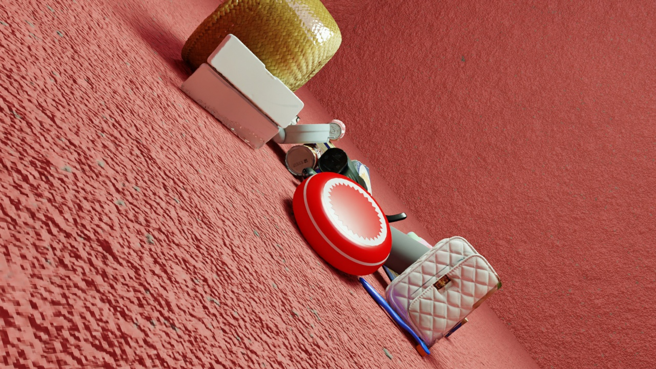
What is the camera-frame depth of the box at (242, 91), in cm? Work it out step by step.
Edge pixels: (210, 54), (287, 126)
True span across the view ≈ 19.2 cm
Span in pixels = sqrt((287 - 210)^2 + (126 - 54)^2) = 105 px
Focal length ≈ 470 px
Depth = focal length * true span / span in pixels = 470 * 19.2 / 105 = 85.9 cm
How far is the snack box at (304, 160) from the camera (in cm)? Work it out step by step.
Edge pixels: (285, 155), (320, 155)
True span across the view ≈ 8.2 cm
Span in pixels = 320 - 285 = 35 px
Depth = focal length * true span / span in pixels = 470 * 8.2 / 35 = 110.1 cm
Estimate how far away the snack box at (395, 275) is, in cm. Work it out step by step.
Edge pixels: (382, 267), (467, 322)
True span across the view ≈ 24.3 cm
Span in pixels = sqrt((467 - 382)^2 + (322 - 267)^2) = 101 px
Depth = focal length * true span / span in pixels = 470 * 24.3 / 101 = 113.1 cm
